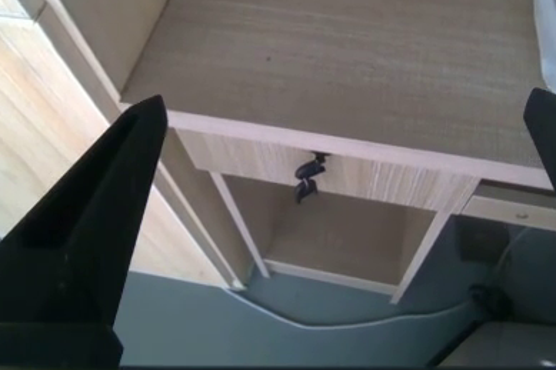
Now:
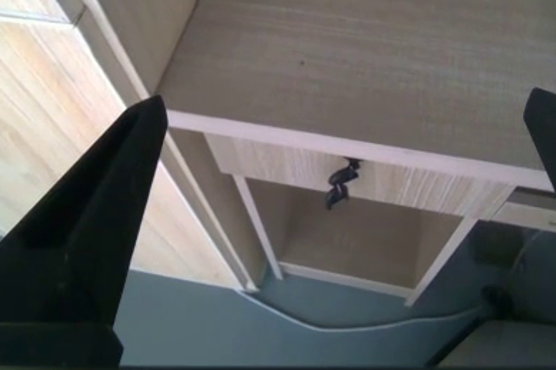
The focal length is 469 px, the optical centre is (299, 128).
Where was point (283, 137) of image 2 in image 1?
[248, 131]
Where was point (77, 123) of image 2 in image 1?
[49, 119]
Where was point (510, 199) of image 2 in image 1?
[477, 192]
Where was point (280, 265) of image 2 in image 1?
[266, 262]
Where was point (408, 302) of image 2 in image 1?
[393, 299]
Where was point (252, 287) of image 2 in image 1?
[238, 285]
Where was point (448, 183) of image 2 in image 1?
[414, 176]
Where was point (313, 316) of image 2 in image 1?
[299, 314]
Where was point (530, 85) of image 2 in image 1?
[491, 78]
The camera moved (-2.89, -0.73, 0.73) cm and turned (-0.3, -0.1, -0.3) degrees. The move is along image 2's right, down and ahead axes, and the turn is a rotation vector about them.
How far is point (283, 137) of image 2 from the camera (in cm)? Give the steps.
Same point in image 1: (248, 131)
Lens distortion: small
Without the rotation = (248, 131) rotated by (0.3, 0.1, 0.3) degrees = (249, 128)
Shift in x = 249 - 283 = -34 px
Pixels from centre = 249 - 299 = -50 px
Depth = (focal length * move right - pixels from centre * move ahead) / shift = (469 * (-2.89) - (-50) * 0.73) / (-34) = (-1355.41 - (-36.5)) / (-34) = -1318.91 / (-34) = 38.8 cm
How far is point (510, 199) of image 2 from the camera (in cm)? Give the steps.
Same point in image 1: (477, 192)
Lens distortion: small
Without the rotation = (477, 192) rotated by (0.3, 0.1, 0.3) degrees = (477, 190)
Shift in x = 477 - 510 = -33 px
Pixels from centre = 477 - 299 = 178 px
Depth = (focal length * move right - pixels from centre * move ahead) / shift = (469 * (-2.89) - 178 * 0.73) / (-33) = (-1355.41 - 129.94) / (-33) = -1485.35 / (-33) = 45.0 cm
